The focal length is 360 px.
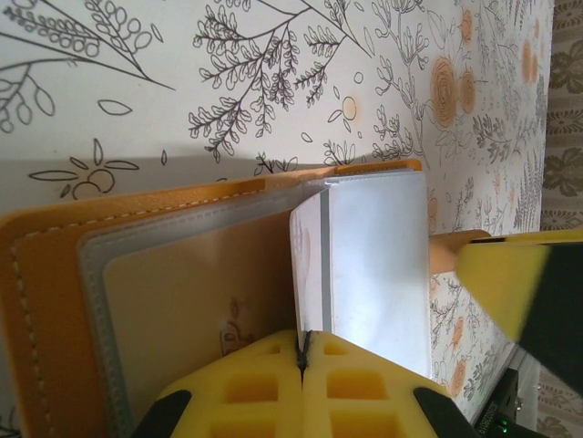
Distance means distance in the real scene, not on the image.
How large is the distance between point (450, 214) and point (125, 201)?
20.4cm

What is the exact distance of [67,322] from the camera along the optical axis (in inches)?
2.38

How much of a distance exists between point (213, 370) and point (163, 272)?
2.2 cm

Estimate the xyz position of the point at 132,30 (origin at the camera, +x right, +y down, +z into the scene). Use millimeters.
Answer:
(-35, -40, 75)

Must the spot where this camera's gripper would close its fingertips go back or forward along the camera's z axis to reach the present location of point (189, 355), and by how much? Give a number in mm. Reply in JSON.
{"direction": "back", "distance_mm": 17}

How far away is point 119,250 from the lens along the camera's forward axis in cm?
6.5

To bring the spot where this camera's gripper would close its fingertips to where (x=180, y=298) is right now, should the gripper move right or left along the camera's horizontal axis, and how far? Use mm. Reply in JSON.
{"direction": "left", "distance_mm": 26}

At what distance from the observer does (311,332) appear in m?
0.09

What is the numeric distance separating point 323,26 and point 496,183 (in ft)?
0.79

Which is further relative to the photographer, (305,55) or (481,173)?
(481,173)

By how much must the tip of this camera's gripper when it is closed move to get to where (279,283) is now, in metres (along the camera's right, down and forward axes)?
(-0.006, -0.017, 0.002)

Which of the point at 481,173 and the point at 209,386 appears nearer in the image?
the point at 209,386

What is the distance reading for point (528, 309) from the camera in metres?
0.12

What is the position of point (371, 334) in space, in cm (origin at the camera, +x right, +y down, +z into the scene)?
(2.8, 4.1, 12.8)

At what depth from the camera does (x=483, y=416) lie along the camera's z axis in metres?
0.32

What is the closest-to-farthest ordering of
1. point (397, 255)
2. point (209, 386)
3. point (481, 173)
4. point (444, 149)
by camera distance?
point (209, 386), point (397, 255), point (444, 149), point (481, 173)

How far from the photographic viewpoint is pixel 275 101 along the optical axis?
107 mm

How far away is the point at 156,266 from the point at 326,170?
7.2 cm

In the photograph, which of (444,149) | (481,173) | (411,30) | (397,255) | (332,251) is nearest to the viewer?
(332,251)

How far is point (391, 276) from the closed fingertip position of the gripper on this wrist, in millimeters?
55

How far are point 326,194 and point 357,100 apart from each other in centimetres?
4.9

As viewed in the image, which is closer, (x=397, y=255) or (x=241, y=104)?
(x=241, y=104)

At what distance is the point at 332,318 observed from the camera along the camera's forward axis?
0.11 m

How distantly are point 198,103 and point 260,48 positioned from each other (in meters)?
0.03

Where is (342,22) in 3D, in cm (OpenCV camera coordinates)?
(1.8, -7.2, 12.8)

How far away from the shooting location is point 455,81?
0.21m

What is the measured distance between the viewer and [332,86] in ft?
0.42
